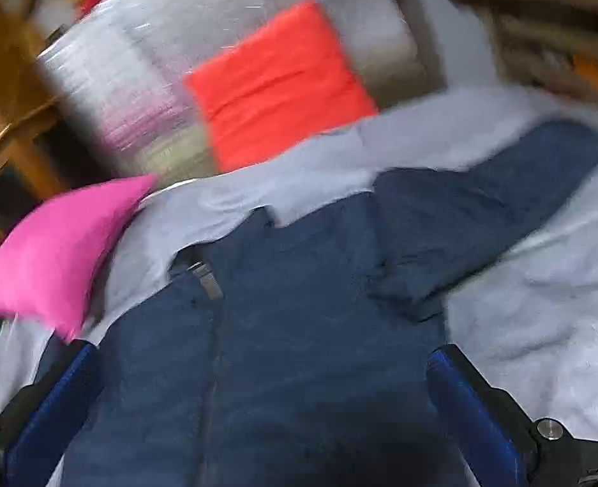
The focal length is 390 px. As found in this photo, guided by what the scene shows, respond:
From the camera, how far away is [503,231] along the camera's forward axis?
340 mm

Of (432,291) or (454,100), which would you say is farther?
(454,100)

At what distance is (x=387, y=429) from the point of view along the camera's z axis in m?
0.271

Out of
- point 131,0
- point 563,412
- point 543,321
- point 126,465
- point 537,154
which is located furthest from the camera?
point 131,0

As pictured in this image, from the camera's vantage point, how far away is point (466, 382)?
90mm

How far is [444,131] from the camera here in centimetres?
60.1

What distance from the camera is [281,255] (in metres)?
0.499

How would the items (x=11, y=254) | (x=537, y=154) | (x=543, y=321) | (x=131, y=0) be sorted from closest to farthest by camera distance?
(x=543, y=321)
(x=537, y=154)
(x=11, y=254)
(x=131, y=0)

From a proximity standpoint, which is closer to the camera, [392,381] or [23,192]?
[392,381]

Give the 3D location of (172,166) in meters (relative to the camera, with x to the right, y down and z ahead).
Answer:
(-0.388, -0.237, 1.150)

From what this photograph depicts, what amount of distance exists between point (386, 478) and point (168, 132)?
1.075 m

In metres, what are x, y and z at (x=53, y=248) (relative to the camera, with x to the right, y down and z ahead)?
(-0.463, 0.014, 0.640)

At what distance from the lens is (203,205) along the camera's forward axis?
0.762 meters

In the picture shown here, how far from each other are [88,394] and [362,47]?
1.029m

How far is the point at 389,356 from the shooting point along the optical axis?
1.043 ft

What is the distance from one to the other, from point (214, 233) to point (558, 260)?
56.2 centimetres

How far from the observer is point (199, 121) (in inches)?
41.94

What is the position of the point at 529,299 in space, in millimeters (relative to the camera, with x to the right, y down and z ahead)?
(211, 52, 312)

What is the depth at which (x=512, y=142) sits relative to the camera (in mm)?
447

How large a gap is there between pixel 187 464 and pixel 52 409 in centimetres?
30.8

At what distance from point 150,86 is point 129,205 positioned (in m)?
0.445

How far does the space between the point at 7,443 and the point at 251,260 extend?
0.464 m

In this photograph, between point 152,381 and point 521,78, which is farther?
point 521,78
